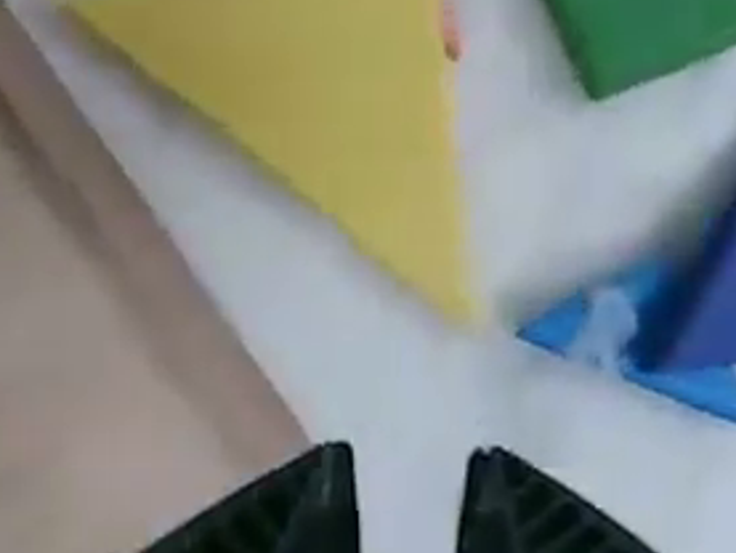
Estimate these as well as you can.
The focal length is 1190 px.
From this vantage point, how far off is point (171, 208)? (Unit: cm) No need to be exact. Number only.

22

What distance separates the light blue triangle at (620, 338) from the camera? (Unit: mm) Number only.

221

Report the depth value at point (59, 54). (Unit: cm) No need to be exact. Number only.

22

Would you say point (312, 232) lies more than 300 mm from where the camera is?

no

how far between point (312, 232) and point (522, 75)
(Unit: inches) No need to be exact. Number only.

2

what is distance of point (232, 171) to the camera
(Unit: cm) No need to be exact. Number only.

22

